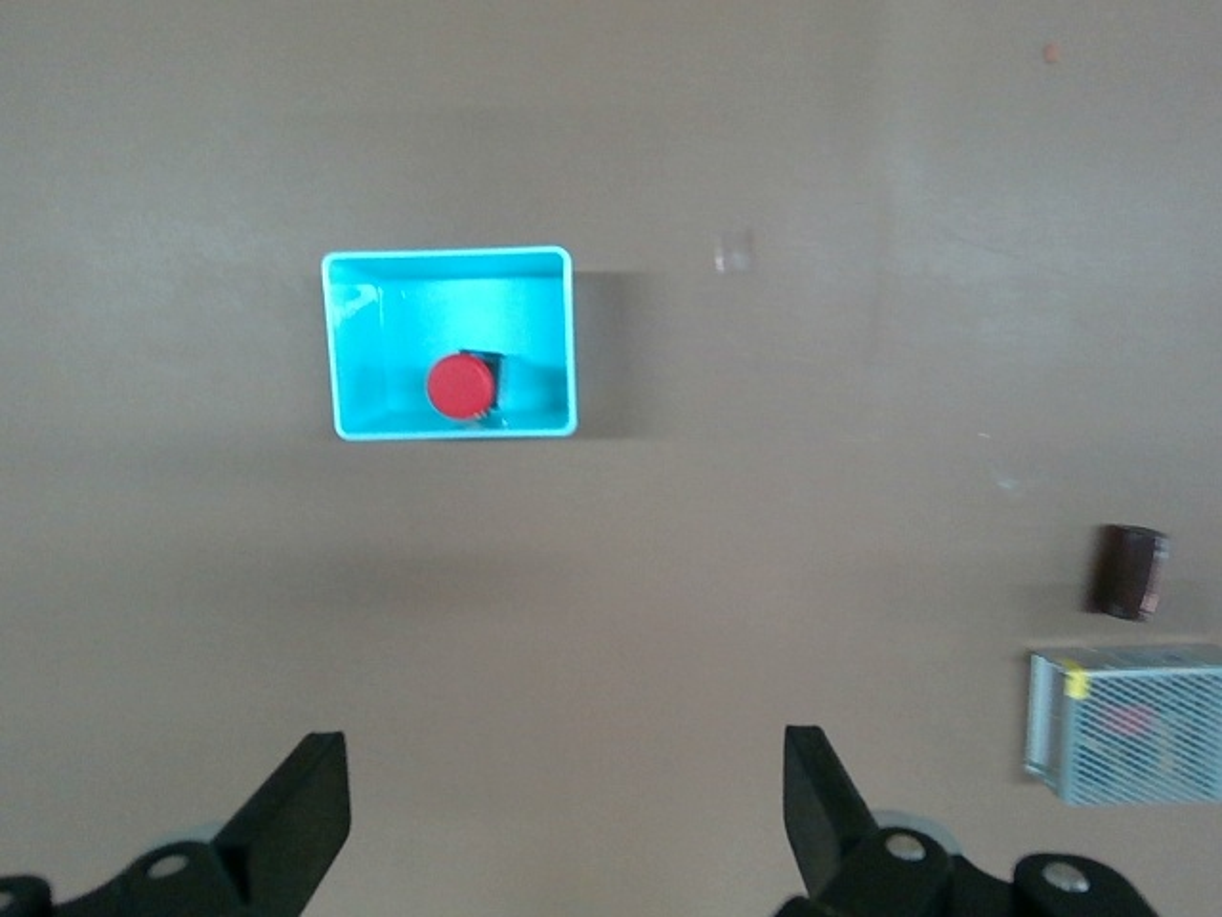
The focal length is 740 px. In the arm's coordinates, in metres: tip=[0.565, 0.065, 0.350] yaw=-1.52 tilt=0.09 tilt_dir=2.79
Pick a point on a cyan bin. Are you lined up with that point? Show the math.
Cyan bin: at (539, 339)
Going straight down, the gripper lands at: (620, 470)
Gap right in the image ≈ -0.054 m
Gap up in the image ≈ 0.090 m
Image right, in the arm's axes = (cos(yaw), sin(yaw)) = (cos(-1.52), sin(-1.52)) = (0.051, -0.999)
Image up, in the arm's axes = (-sin(yaw), cos(yaw)) = (0.999, 0.051)
Move = gap right × image right + gap up × image up = -0.054 × (0.051, -0.999) + 0.090 × (0.999, 0.051) = (0.087, 0.059) m
Target = tip + move = (0.565, 0.065) + (0.087, 0.059) = (0.652, 0.124) m
Length of the move = √(0.087² + 0.059²) = 0.105 m
Lined up (within 0.02 m)? 0.105 ≥ 0.02, so no
